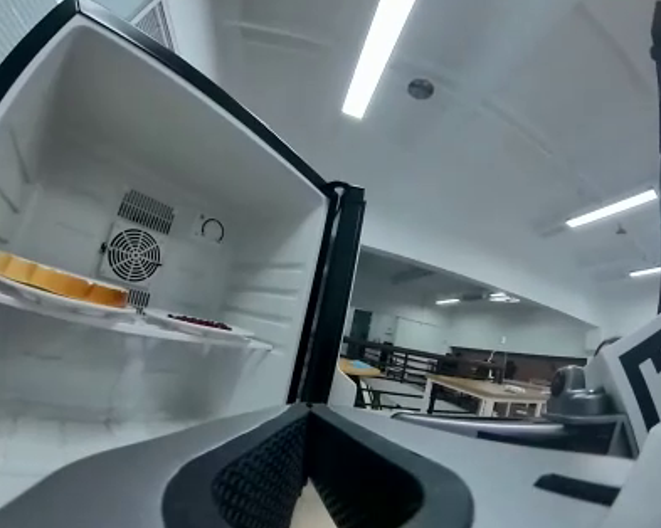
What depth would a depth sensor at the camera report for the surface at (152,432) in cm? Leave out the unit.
27

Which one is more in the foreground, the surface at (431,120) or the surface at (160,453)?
surface at (160,453)

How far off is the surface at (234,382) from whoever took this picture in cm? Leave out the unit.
37

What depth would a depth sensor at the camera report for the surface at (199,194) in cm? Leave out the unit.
40

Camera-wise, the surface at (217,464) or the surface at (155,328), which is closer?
surface at (217,464)

